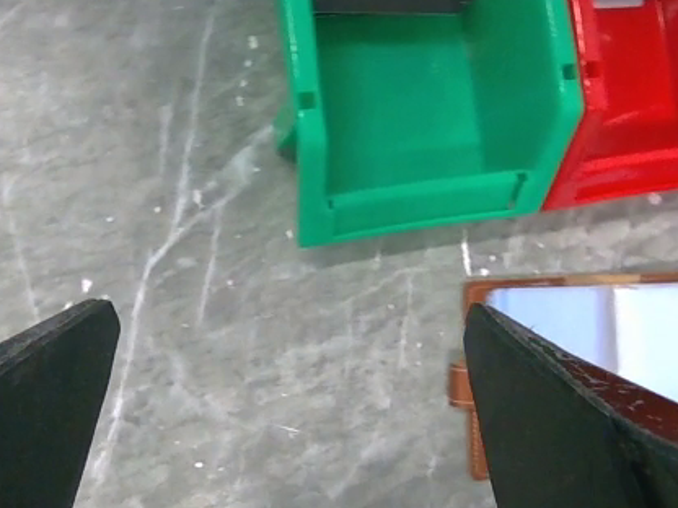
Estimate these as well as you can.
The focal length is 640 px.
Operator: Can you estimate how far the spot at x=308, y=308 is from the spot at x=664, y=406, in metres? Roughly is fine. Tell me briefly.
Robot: Measured point to point, the spot at x=664, y=406 and the spot at x=308, y=308 are 0.24 m apart.
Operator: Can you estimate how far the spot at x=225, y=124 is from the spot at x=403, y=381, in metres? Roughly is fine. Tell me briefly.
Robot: Measured point to point, the spot at x=403, y=381 and the spot at x=225, y=124 are 0.16 m apart.
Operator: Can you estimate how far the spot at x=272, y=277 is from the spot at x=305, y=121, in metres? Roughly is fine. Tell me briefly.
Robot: Measured point to point, the spot at x=305, y=121 and the spot at x=272, y=277 are 0.10 m apart.
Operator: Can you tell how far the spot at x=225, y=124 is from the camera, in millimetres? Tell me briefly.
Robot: The estimated depth of the spot at x=225, y=124 from the camera is 314 mm.
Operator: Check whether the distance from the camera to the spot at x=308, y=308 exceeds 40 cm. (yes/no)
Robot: No
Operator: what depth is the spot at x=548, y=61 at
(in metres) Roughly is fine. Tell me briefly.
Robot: The camera sees the spot at x=548, y=61 at a depth of 0.27 m.
